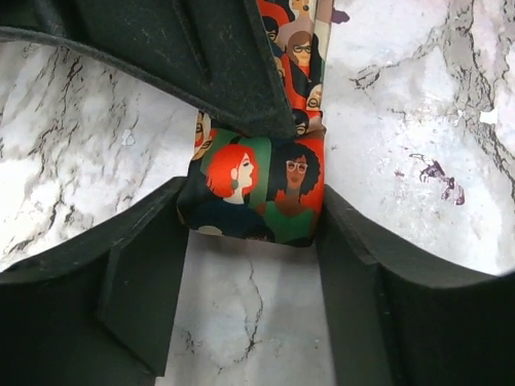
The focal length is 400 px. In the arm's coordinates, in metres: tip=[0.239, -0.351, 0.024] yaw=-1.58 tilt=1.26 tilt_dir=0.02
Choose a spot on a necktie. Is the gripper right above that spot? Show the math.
Necktie: at (252, 188)
Spot straight below the gripper: (245, 195)
Gap right in the picture ≈ 0.006 m
Gap up in the picture ≈ -0.005 m
Picture right, in the arm's axes = (cos(yaw), sin(yaw)) = (cos(-1.58), sin(-1.58)) = (-0.009, -1.000)
Picture up, in the arm's axes = (-sin(yaw), cos(yaw)) = (1.000, -0.009)
Move = gap right × picture right + gap up × picture up = 0.006 × (-0.009, -1.000) + (-0.005) × (1.000, -0.009) = (-0.005, -0.006) m
New position = tip + move = (0.239, -0.351) + (-0.005, -0.006) = (0.234, -0.357) m
Distance to move = √((-0.005)² + (-0.006)²) = 0.008 m
Lined up (within 0.02 m)? 0.008 < 0.02, so yes
